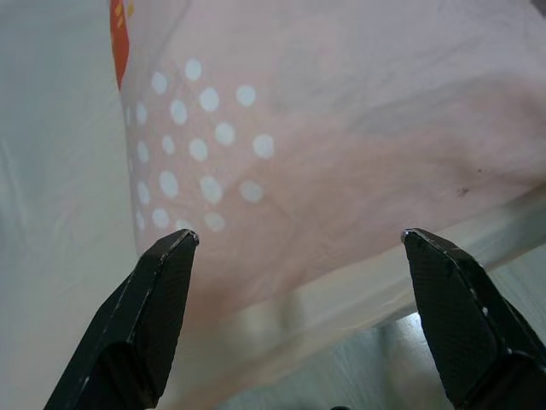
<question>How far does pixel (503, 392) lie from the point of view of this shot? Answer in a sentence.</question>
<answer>Measured from the camera, pixel (503, 392) is 6.7 centimeters away.</answer>
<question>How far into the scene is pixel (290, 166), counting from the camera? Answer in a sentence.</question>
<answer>The distance from the camera to pixel (290, 166) is 19.9 centimeters.</answer>
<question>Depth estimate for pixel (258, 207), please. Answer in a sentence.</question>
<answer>As far as I can tell, pixel (258, 207) is 21.0 centimeters from the camera.</answer>
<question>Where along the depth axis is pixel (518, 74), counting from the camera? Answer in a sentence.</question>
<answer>Pixel (518, 74) sits 19.1 centimeters from the camera.</answer>
